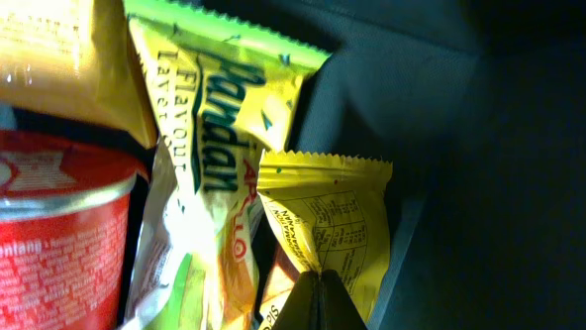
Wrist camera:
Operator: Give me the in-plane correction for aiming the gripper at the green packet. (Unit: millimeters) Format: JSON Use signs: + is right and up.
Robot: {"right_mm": -24, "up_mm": 61}
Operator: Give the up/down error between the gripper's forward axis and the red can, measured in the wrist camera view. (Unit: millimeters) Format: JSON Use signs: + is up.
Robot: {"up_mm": 37}
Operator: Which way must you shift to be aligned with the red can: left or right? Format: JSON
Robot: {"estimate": "left"}
